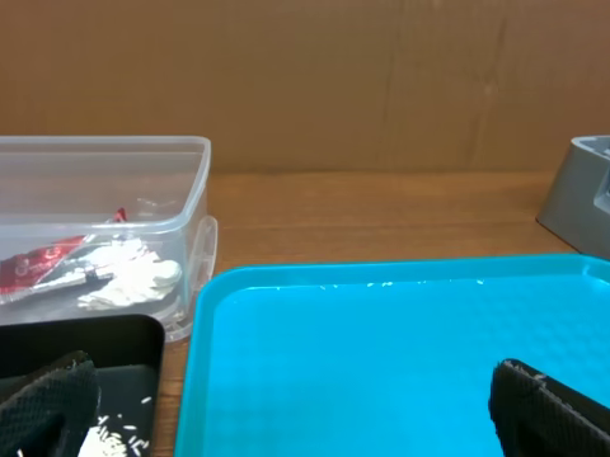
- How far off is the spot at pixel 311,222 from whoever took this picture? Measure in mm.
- ~488 millimetres
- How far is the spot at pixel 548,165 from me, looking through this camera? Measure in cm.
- ~66.3 centimetres
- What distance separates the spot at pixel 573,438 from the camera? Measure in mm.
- ~70 millimetres
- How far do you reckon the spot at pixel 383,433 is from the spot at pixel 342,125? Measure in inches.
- ~17.2 inches
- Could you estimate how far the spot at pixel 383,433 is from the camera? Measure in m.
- ~0.260 metres
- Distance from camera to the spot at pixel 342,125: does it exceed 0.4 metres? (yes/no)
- Yes
